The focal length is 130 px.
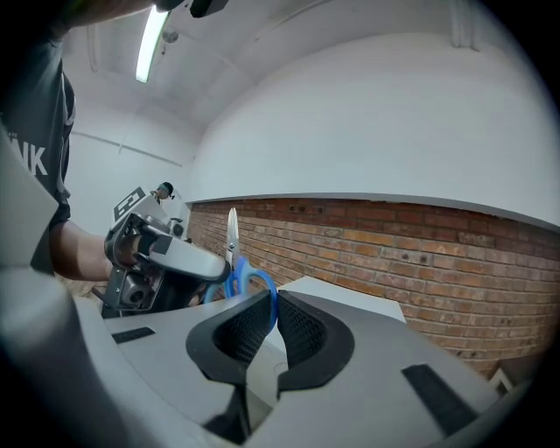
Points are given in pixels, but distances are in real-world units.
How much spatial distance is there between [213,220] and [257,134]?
1.12 meters

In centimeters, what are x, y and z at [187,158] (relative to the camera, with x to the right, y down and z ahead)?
(-183.7, -141.5, 232.4)

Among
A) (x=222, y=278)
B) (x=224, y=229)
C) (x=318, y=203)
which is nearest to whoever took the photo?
(x=222, y=278)

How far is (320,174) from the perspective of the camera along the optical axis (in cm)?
61.9

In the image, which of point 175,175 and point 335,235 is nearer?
point 335,235

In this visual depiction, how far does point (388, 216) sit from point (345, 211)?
0.716 feet

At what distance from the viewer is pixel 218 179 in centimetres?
135.8

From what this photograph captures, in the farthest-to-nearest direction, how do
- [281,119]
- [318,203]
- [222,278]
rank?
[281,119] → [318,203] → [222,278]

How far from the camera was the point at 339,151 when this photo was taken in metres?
0.57

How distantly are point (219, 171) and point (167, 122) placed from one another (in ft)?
7.68

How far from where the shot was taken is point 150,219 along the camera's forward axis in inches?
5.04

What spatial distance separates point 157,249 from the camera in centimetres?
10.3

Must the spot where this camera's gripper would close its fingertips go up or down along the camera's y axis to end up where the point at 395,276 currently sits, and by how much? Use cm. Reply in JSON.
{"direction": "down", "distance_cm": 17.2}

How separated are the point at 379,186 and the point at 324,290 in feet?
1.58

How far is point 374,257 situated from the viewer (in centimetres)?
53.3

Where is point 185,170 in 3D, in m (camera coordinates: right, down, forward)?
(-1.846, -1.158, 2.333)

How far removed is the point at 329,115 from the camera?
24.30 inches

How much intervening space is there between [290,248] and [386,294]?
0.58m

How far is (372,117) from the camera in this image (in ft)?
1.53

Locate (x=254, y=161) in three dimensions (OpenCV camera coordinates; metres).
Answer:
(-0.166, -0.510, 0.980)

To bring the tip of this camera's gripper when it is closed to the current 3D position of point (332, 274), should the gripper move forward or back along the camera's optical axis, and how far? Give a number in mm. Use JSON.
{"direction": "forward", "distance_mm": 537}

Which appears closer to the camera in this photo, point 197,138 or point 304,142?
point 304,142

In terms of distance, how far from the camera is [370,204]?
0.57m

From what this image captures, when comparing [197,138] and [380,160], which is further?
[197,138]

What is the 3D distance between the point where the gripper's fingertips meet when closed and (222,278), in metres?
0.04

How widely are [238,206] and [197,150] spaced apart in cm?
225.2

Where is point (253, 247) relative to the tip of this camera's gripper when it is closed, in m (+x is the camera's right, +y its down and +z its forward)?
(-0.171, 0.117, 0.952)
